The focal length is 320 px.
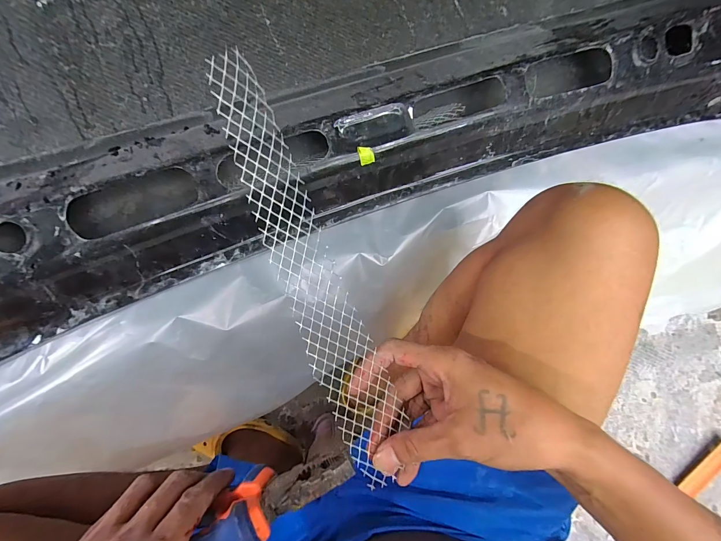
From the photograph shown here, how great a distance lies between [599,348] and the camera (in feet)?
0.86

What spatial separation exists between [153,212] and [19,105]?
0.18 m

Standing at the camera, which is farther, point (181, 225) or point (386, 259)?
point (386, 259)

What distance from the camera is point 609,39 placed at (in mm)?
422

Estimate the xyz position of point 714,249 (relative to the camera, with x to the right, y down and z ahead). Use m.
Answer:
(0.638, -0.037, 0.584)

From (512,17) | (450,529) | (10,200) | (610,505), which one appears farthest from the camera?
(512,17)

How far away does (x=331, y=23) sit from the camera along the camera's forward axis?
1.483ft

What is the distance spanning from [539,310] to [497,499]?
179mm

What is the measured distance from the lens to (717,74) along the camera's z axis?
46.1 cm

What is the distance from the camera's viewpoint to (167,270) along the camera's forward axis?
39.6cm

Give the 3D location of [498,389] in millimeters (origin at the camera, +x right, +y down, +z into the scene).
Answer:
(90, 78, 211)

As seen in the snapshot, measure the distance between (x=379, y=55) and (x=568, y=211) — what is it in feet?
1.13

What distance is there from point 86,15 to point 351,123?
14.59 inches

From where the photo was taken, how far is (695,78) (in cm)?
45.5

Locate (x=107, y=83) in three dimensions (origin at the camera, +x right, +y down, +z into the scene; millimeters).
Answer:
(-317, -234, 407)

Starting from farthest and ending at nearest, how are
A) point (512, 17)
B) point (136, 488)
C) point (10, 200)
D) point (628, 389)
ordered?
point (628, 389) → point (512, 17) → point (10, 200) → point (136, 488)

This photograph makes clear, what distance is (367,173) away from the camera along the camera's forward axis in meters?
0.41

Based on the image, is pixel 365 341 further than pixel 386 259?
No

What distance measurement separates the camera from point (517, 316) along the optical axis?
11.14 inches

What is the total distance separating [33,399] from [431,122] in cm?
56.8

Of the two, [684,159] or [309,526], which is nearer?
[309,526]

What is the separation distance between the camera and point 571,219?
0.856 ft

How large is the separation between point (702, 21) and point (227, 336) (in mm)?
752
